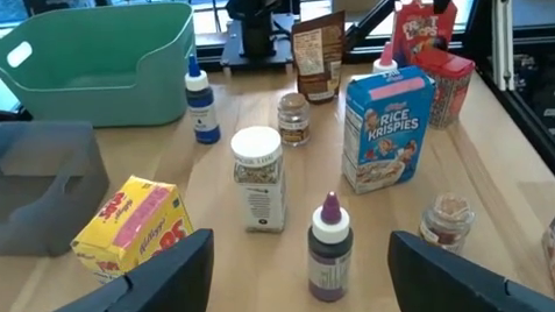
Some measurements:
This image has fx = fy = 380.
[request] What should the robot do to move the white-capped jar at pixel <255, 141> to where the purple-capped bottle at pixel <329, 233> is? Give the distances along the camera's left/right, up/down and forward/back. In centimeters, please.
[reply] right: 5.6 cm / down: 7.4 cm / back: 6.2 cm
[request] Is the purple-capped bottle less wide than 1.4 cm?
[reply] no
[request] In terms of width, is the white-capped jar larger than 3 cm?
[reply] yes
